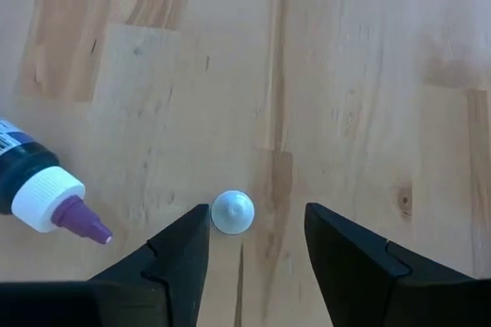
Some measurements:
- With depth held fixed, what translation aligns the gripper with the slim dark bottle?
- left 11 cm and up 1 cm
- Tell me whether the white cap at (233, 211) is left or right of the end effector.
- left
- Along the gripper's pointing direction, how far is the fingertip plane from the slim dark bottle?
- 2 cm
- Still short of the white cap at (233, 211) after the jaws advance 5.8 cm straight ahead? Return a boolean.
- false
